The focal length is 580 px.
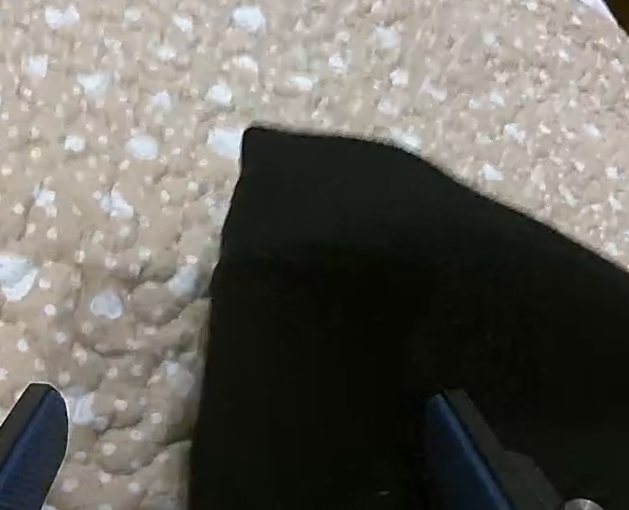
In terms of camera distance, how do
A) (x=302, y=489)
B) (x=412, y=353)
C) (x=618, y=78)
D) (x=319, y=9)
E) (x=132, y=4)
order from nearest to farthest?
(x=302, y=489) → (x=412, y=353) → (x=132, y=4) → (x=319, y=9) → (x=618, y=78)

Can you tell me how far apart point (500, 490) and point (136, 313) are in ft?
0.370

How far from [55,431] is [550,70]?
417 mm

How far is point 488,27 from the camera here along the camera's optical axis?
1.281 ft

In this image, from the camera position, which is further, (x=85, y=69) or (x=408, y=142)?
(x=408, y=142)

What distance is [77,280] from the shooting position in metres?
0.156

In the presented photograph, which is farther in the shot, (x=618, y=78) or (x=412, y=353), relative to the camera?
(x=618, y=78)

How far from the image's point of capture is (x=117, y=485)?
131mm

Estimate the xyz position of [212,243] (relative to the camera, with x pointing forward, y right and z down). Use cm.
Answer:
(18.3, -3.3, -0.4)

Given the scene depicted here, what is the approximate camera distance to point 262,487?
12.3 cm

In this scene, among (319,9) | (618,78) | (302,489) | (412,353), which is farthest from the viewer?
(618,78)

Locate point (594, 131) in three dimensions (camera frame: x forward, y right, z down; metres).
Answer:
(0.377, 0.206, -0.088)

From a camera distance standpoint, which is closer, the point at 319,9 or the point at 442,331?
the point at 442,331

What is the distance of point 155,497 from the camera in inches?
5.25

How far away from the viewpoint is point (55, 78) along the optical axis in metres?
0.197

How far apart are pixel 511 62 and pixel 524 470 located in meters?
0.350

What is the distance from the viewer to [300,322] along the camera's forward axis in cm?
14.4

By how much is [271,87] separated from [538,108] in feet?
0.660

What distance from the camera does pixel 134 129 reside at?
200 millimetres

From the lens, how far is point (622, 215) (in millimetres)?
326

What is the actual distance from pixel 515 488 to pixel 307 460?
0.183 ft

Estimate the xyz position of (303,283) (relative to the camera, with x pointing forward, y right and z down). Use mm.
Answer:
(148, -3, 7)

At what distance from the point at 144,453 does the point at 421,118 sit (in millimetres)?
212
